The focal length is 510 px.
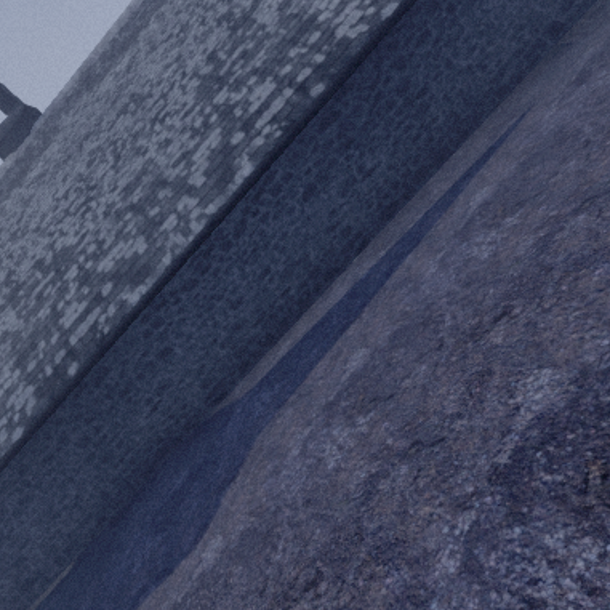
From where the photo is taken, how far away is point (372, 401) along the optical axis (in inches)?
256

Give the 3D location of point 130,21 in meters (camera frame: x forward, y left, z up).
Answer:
(15.22, 5.43, 8.78)

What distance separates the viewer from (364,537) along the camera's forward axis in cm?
485

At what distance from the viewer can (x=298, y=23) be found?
1153 cm

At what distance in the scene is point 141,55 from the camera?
14.4 metres

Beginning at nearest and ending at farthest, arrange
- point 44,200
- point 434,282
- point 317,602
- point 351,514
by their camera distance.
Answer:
point 317,602
point 351,514
point 434,282
point 44,200

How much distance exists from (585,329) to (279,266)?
283 inches

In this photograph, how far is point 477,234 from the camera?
7628mm

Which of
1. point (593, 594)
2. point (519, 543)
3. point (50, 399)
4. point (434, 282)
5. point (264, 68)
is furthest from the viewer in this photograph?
point (264, 68)

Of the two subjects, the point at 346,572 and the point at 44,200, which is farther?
the point at 44,200

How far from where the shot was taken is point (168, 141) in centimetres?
1224

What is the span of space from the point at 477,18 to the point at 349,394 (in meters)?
8.46

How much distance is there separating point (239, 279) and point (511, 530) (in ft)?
26.7

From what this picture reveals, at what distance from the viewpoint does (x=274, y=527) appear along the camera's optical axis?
6098 mm

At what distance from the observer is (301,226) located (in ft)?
36.5

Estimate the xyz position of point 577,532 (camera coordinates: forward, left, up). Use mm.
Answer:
(3468, -1664, -1415)

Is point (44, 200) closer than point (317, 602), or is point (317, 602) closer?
point (317, 602)

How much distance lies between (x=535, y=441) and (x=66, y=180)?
13.7 m

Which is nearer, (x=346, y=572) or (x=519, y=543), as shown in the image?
(x=519, y=543)

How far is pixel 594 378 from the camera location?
4251mm

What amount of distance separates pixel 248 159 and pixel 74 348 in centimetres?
572

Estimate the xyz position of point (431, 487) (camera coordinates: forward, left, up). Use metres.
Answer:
(4.68, -1.07, -1.59)

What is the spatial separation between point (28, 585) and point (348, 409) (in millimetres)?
10292
